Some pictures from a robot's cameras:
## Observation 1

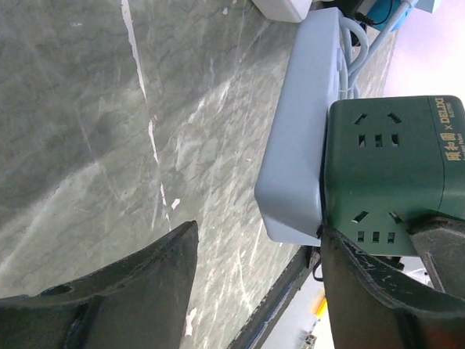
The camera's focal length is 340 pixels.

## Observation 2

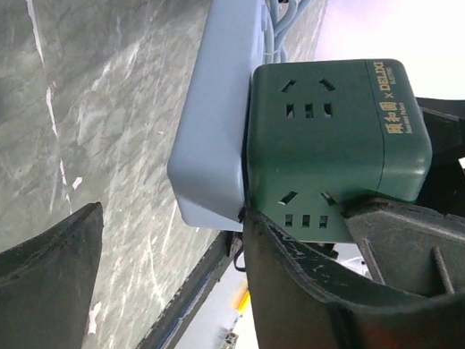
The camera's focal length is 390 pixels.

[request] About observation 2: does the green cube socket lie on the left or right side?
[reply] right
